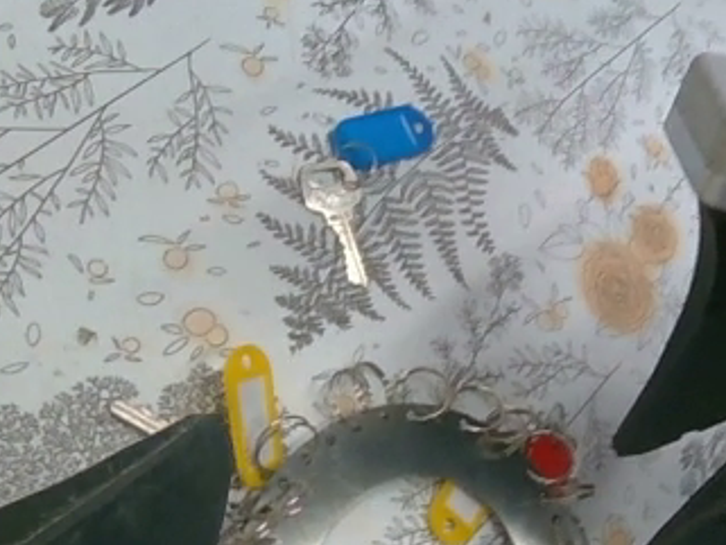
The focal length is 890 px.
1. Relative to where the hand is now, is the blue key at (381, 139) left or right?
Left, that's it.
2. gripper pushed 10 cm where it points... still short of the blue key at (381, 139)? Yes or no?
yes
